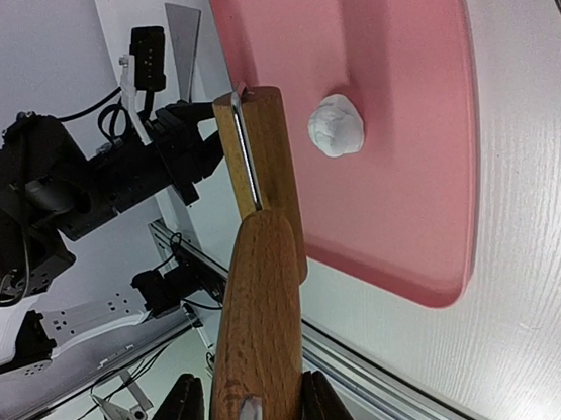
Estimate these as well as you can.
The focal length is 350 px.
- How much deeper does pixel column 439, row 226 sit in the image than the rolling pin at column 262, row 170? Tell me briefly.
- Depth difference is 79 millimeters.
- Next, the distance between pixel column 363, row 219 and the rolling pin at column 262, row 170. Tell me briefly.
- roughly 158 millimeters
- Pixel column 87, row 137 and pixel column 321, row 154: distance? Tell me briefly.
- About 563 millimeters.
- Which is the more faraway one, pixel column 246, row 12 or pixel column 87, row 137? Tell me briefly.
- Pixel column 87, row 137 is further.
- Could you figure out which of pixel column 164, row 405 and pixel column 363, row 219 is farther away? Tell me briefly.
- Farther: pixel column 363, row 219
